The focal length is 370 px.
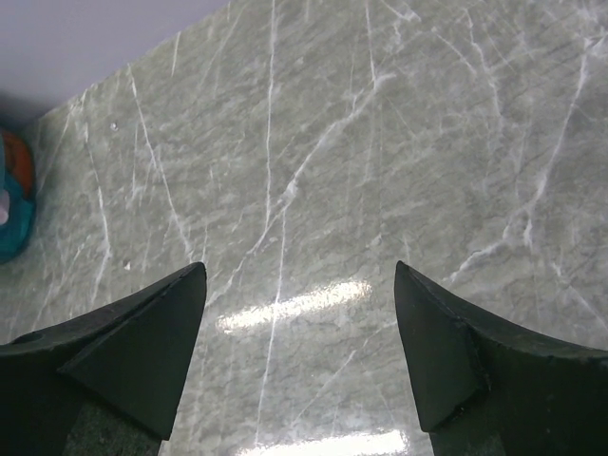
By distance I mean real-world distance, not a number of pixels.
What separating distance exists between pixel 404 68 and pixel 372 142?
0.078 meters

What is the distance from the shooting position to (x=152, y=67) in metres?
0.503

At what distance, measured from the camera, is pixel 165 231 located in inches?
17.40

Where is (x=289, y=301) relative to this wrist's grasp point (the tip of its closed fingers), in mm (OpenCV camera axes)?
(-16, 55, 215)

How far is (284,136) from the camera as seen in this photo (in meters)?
0.400

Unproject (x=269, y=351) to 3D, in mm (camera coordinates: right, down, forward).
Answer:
(-41, 123, 363)

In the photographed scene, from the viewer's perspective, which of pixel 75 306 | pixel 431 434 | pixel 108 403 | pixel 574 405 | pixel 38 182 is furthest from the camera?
pixel 38 182

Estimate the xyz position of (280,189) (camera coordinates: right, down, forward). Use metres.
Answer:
(-0.032, -0.038, 0.391)

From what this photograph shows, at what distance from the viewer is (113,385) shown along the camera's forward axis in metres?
0.081

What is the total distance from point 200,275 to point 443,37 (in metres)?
0.331

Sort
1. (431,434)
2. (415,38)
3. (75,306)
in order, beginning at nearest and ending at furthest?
(431,434) < (415,38) < (75,306)

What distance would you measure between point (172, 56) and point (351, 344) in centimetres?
42.7

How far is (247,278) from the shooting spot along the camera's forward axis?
387 millimetres

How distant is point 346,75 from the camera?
15.12 inches

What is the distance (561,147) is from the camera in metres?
0.296

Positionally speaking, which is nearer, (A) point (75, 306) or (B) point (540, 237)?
(B) point (540, 237)

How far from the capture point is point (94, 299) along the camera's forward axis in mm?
469

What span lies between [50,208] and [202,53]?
0.315 meters

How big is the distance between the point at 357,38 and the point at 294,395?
361mm

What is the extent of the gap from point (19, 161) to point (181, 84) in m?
0.282

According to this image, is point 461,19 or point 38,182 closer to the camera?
point 461,19

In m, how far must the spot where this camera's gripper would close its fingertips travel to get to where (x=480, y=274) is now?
0.211

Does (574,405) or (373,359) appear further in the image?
(373,359)

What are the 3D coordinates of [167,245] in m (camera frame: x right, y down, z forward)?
(-0.168, 0.023, 0.437)

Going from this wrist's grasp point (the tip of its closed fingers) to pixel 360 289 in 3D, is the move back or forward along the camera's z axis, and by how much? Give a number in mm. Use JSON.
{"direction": "forward", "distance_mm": 190}

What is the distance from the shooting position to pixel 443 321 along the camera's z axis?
0.092 meters

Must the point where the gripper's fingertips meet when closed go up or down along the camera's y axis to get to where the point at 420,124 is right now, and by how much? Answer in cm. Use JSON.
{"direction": "up", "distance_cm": 11.2}
